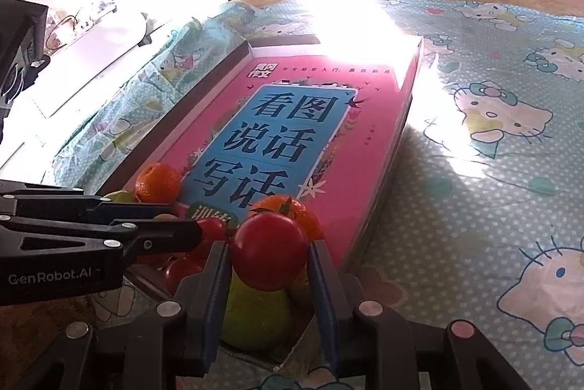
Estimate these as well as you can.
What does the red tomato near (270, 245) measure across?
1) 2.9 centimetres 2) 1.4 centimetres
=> 1
